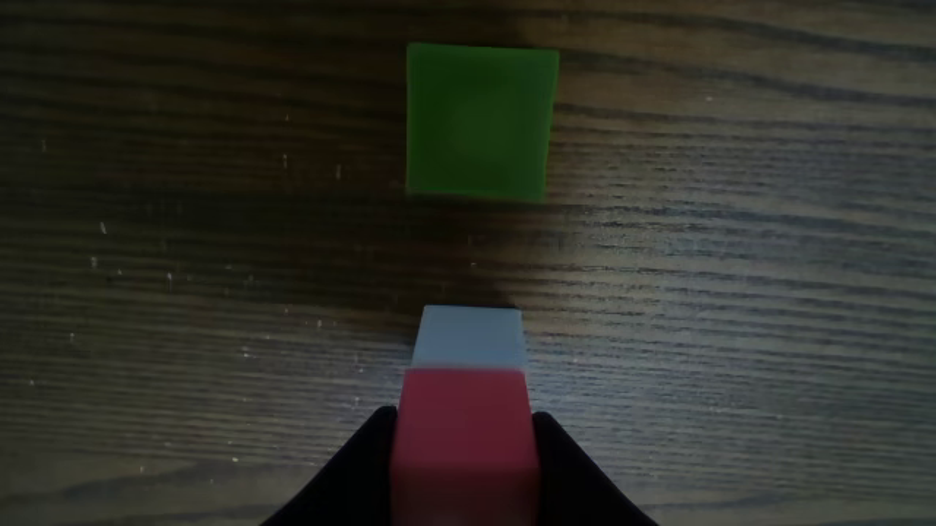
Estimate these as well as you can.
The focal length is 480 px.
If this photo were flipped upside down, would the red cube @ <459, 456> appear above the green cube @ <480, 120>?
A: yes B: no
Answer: A
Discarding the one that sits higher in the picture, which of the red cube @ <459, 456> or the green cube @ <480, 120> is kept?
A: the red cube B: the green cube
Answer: A
